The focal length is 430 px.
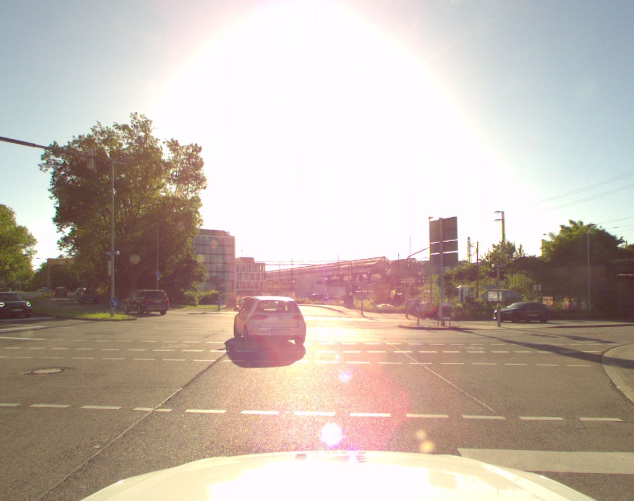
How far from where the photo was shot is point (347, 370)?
8362 mm

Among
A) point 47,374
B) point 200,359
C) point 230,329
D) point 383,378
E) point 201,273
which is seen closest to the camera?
point 383,378

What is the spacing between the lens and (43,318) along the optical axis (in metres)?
24.3

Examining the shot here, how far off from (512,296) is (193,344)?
35092 millimetres

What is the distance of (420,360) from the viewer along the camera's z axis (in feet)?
32.0

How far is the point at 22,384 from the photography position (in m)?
6.89

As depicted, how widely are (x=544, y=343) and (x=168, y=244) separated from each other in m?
46.8

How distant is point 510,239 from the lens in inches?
2787

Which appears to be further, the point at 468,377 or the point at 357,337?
the point at 357,337

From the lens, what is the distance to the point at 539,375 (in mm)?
7826

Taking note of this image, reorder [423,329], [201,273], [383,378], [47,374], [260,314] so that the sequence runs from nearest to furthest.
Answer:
[383,378] < [47,374] < [260,314] < [423,329] < [201,273]

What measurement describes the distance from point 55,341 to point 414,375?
11254 mm

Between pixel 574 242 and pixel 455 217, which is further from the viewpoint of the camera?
pixel 574 242

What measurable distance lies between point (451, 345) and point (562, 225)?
44969mm

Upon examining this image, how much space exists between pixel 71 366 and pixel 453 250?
1908 cm

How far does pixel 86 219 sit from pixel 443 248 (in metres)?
42.4

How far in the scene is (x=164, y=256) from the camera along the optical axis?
53546 millimetres

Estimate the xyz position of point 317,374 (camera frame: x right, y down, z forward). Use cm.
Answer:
(1, 229, 785)

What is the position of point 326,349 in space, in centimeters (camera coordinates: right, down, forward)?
(26, 268, 1163)

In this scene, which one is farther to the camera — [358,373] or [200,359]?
[200,359]

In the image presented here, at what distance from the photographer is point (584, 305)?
39.8 metres

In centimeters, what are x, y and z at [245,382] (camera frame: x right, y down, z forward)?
(-120, 221, 713)

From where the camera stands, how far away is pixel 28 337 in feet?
48.7
